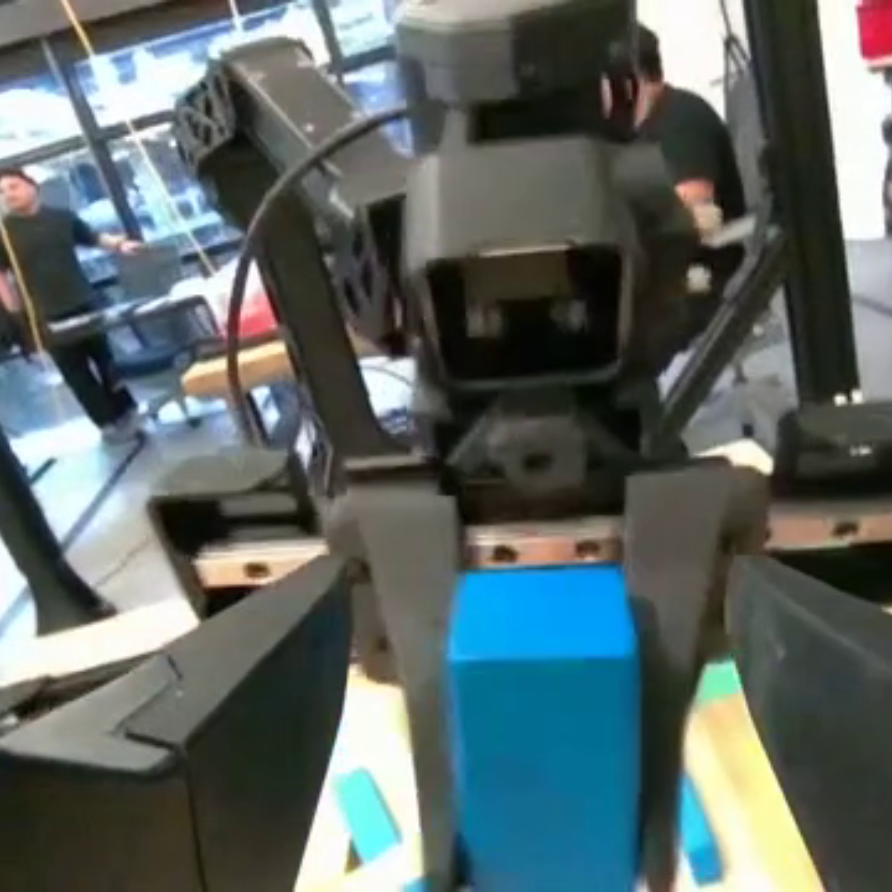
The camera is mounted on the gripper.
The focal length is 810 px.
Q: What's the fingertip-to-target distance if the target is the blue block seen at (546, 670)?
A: 0.6 inches
